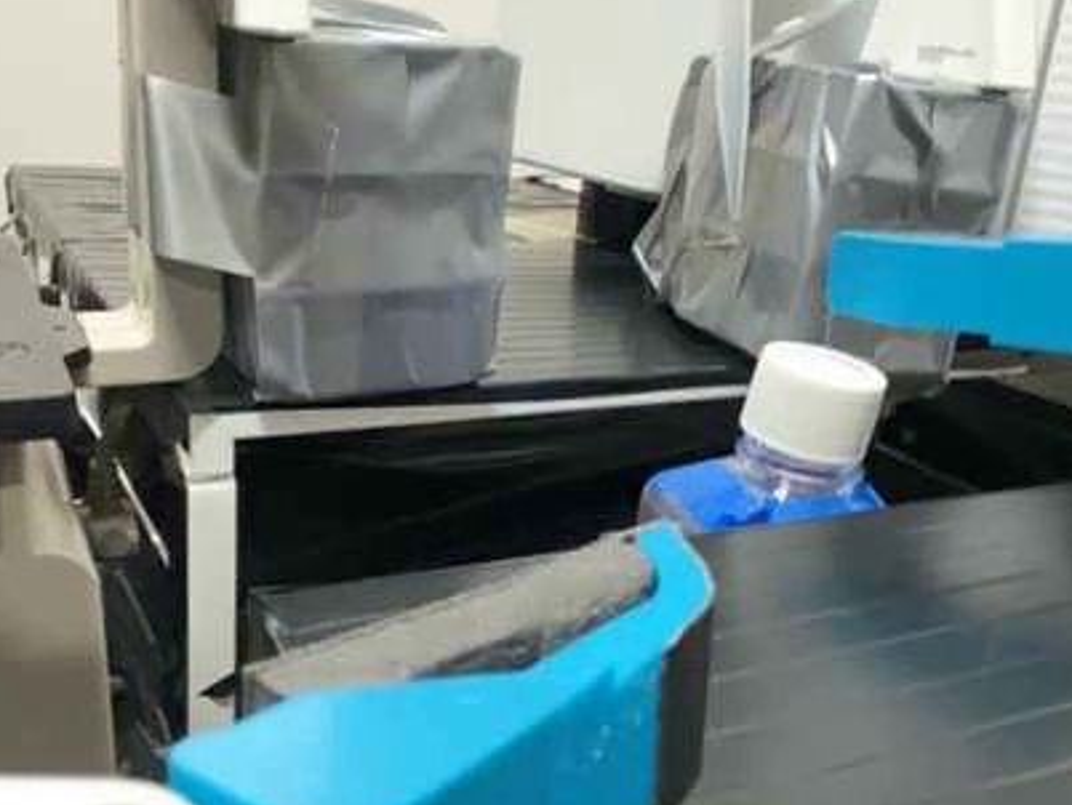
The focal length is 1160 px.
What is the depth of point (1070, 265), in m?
0.333
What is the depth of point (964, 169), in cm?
44.2
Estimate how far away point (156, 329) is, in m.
0.361
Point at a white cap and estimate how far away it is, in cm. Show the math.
Pixel: (814, 398)
Opposite edges: (753, 384), (872, 423)
Apparent span = sqrt((872 - 753)**2 + (423 - 384)**2) = 125 px
Actual span ~ 3.7 cm
Distance from the camera = focal length * actual span / apparent span = 1160 * 3.7 / 125 = 34.3 cm
